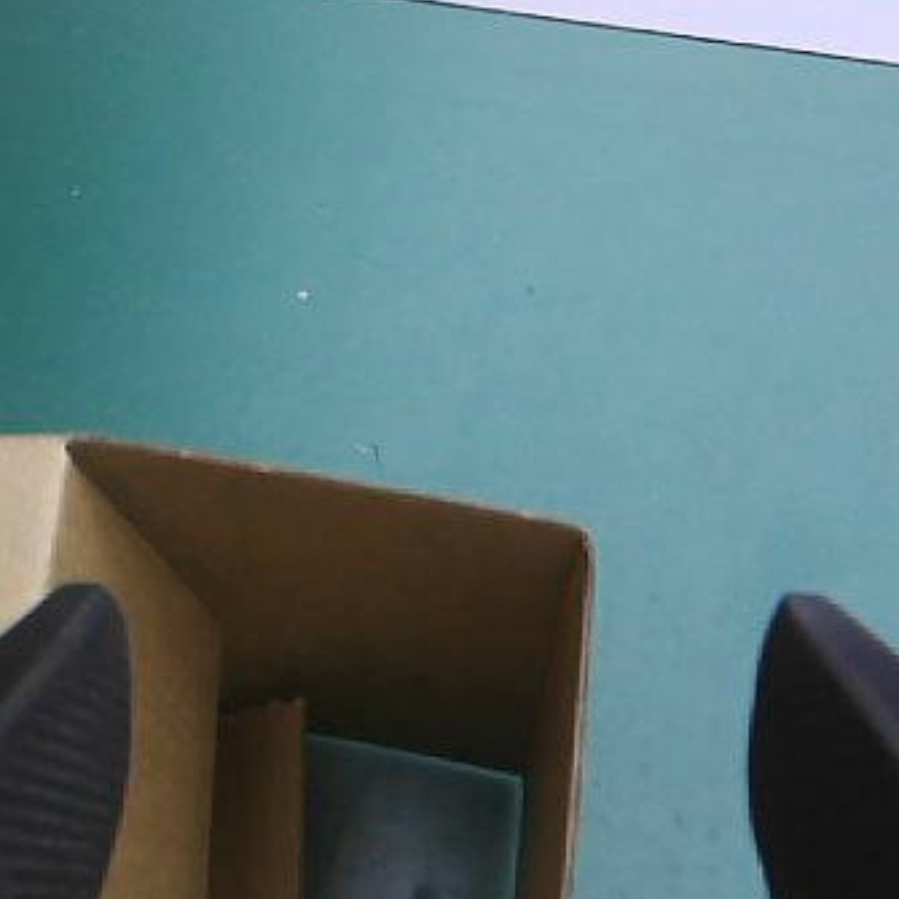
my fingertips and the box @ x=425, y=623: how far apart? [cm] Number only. 20.3
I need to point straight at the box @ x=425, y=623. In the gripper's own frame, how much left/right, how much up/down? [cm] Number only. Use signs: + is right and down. -0.2, 10.6
